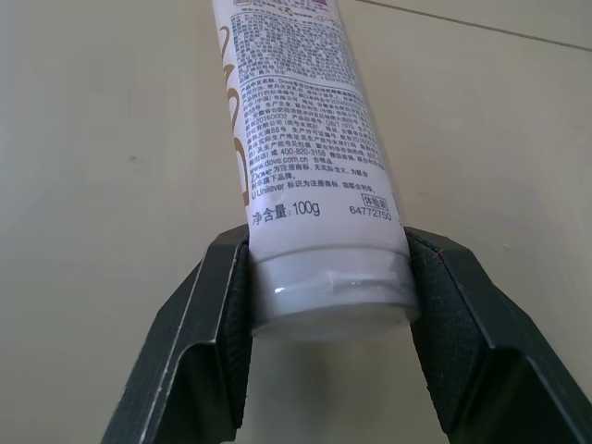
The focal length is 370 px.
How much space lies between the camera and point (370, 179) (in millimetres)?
87

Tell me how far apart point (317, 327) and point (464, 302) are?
30 millimetres

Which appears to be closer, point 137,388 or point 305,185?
point 137,388

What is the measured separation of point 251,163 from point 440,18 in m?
0.17

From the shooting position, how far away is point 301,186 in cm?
8.0

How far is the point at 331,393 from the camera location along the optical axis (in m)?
0.09

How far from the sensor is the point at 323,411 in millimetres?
88

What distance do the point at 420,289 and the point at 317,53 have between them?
0.249 ft

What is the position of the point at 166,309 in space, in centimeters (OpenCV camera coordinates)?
(-2.2, 1.6, 6.4)

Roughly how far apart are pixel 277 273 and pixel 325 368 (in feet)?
0.12

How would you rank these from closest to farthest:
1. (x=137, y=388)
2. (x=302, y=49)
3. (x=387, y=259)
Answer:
(x=137, y=388) < (x=387, y=259) < (x=302, y=49)

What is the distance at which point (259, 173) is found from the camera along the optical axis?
8.6cm

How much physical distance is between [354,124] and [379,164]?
1.3 centimetres

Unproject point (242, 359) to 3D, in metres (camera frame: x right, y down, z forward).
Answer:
(-0.010, 0.027, 0.072)

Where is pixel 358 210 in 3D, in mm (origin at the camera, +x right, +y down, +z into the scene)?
(15, -2, 79)

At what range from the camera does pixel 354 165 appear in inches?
3.43

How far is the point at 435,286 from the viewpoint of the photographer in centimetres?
7.3

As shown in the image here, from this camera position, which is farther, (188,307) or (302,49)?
(302,49)

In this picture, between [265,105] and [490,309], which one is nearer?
[490,309]

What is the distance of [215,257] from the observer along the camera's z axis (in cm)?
7.4

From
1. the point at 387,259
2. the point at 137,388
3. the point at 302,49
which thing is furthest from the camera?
the point at 302,49

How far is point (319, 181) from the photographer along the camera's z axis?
0.266 feet
